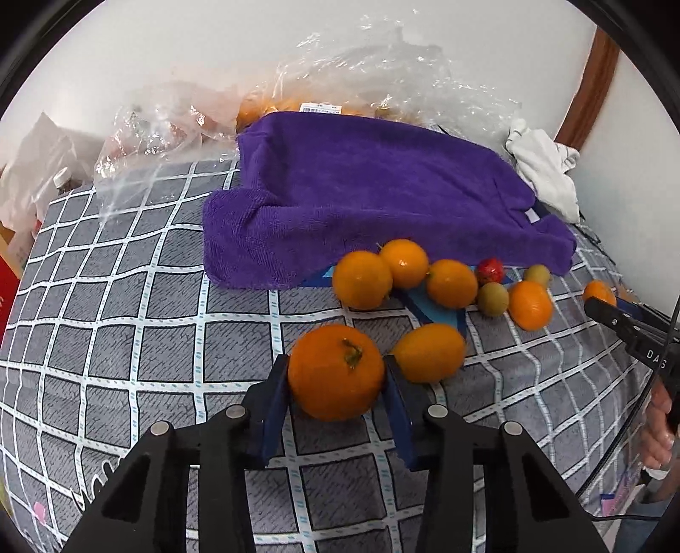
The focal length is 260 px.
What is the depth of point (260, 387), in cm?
9.0
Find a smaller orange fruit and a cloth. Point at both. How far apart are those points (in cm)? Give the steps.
Smaller orange fruit: pixel (407, 262), depth: about 15.2 cm
Cloth: pixel (527, 143), depth: about 31.3 cm
Gap across the image: about 39.3 cm
Depth gap = 31.3 - 15.2 = 16.1 cm
Distance = sqrt(gap across the image^2 + depth gap^2) = sqrt(39.3^2 + 16.1^2) = 42.5 cm
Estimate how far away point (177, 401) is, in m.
0.106
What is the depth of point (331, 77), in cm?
29.2
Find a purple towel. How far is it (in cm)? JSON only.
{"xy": [327, 187], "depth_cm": 21.7}
